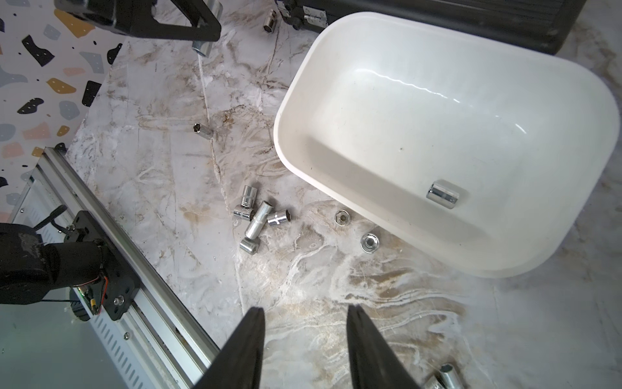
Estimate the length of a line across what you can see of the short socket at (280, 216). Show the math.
Real span ≈ 3.0 cm
Endpoints: (267, 221), (290, 214)
Apparent span = √((290 - 267)² + (221 - 214)²) = 24 px
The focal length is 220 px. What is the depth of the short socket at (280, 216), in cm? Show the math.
Distance = focal length · real span / apparent span = 220 · 3.0 / 24 = 27.5 cm
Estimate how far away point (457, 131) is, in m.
0.229
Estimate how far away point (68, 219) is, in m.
0.422
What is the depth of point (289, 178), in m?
0.287
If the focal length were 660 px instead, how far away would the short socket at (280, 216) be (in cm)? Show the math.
Distance = focal length · real span / apparent span = 660 · 3.0 / 24 = 82.5 cm
